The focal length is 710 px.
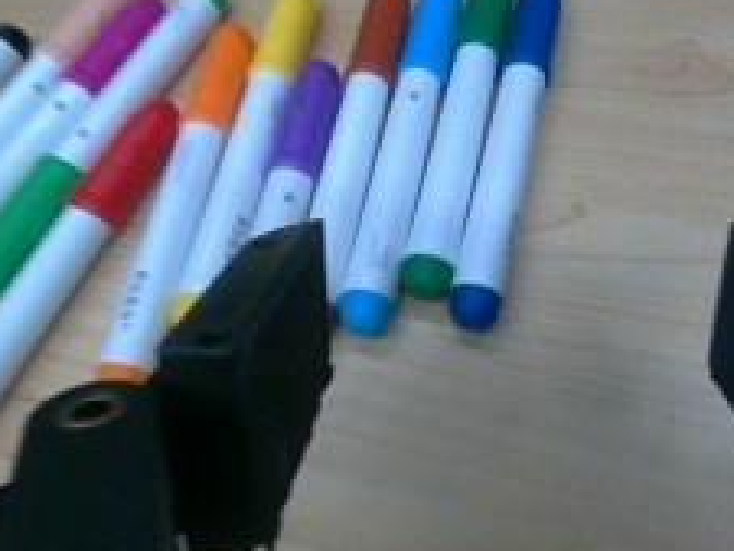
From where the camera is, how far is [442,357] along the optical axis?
0.649ft

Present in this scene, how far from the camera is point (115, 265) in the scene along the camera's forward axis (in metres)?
0.228

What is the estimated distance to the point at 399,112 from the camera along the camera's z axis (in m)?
0.220

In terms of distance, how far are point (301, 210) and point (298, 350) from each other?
124mm

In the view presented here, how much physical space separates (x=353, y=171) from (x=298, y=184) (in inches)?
0.66

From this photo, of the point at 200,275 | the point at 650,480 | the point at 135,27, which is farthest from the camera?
the point at 135,27

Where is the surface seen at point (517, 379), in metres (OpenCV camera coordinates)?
(0.041, 0.028, 0.192)

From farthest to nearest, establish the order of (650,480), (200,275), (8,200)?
(8,200) > (200,275) > (650,480)

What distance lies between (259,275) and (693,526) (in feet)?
0.449

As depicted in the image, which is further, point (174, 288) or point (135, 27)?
point (135, 27)

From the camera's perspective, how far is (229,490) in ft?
0.258

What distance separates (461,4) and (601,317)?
0.122m

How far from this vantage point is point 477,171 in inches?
8.45

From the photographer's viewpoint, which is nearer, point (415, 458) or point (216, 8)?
point (415, 458)

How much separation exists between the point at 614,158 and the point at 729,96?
0.048 meters

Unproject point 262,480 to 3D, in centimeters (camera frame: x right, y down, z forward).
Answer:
(-1.1, 2.2, 8.0)

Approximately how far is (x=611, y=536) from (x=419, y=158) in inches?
4.64

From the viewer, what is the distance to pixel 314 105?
0.742 ft

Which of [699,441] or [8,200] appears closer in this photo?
[699,441]

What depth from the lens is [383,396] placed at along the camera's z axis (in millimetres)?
195

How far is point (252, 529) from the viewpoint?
3.15 inches

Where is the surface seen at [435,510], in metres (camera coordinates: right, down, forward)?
(0.018, 0.059, 0.180)

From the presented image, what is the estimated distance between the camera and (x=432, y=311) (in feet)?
0.671
